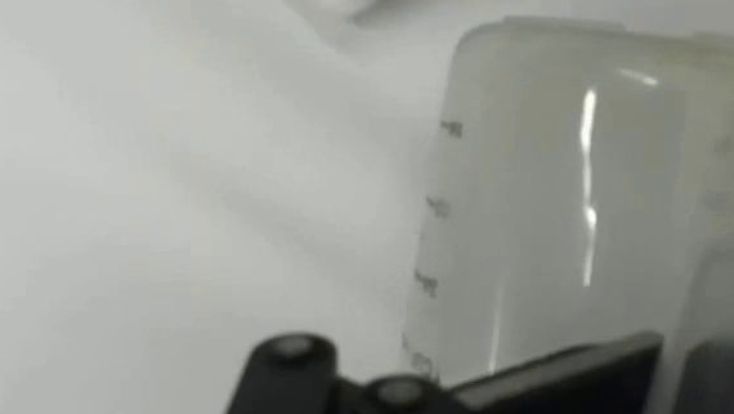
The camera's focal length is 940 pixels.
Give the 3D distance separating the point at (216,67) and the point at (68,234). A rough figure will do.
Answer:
69 millimeters
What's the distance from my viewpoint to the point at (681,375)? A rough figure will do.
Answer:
137 millimeters
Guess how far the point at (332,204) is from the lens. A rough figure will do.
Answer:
252 millimeters
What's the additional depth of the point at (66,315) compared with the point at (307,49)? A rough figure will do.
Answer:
53 millimeters
